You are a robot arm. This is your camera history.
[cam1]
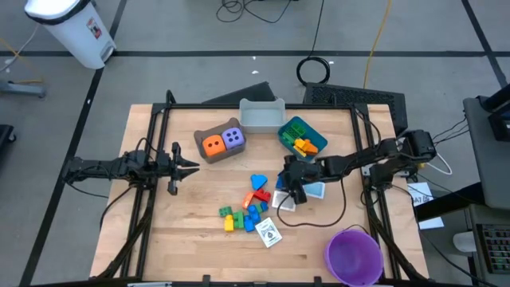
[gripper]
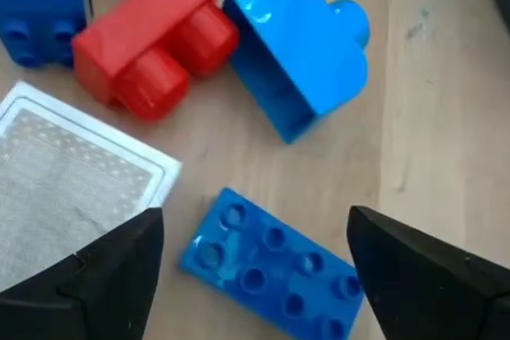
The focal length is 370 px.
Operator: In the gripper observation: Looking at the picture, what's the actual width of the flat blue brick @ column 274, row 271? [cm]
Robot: 3.2
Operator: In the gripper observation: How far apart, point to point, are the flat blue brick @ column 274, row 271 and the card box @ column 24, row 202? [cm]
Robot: 8.8
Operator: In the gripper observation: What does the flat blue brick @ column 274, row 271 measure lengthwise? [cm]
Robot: 6.5
